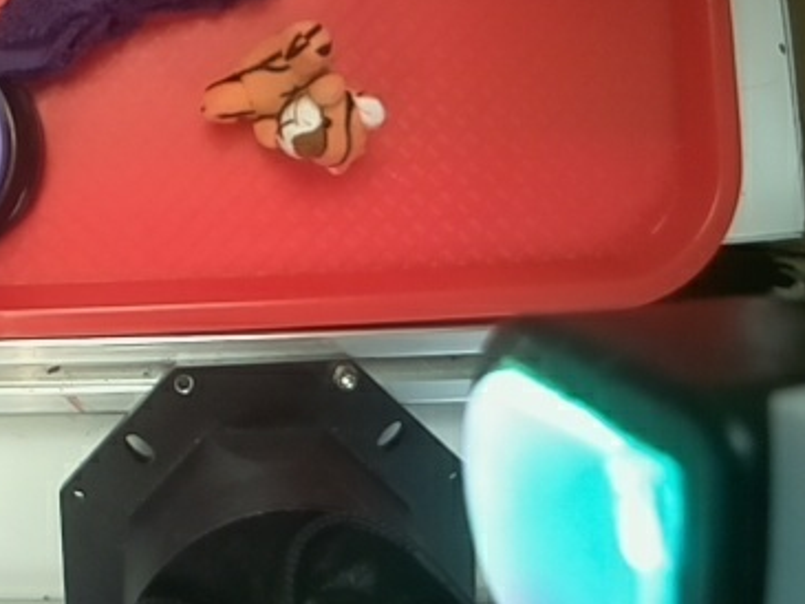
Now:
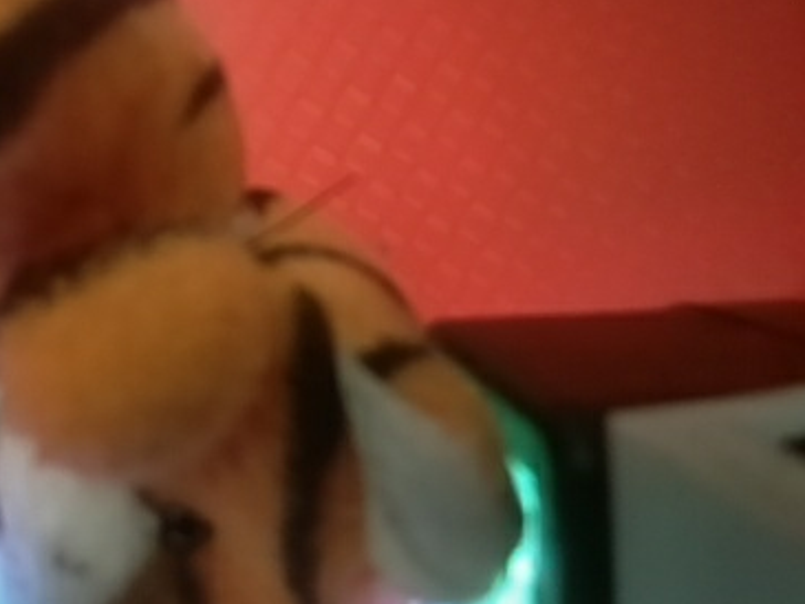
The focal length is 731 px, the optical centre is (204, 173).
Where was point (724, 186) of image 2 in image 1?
[605, 137]
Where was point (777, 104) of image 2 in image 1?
[649, 94]
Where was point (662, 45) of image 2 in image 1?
[579, 43]
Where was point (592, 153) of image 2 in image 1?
[523, 99]
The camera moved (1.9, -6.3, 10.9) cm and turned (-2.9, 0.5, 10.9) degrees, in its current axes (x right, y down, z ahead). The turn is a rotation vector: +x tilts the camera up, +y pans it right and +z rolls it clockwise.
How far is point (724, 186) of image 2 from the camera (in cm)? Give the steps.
Match in image 1: (605, 137)
Lens distortion: too large to triangulate
Depth by eye ≈ 18.0 cm
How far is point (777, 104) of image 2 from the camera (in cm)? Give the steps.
Match in image 1: (649, 94)
Lens distortion: too large to triangulate
Depth by eye ≈ 17.9 cm
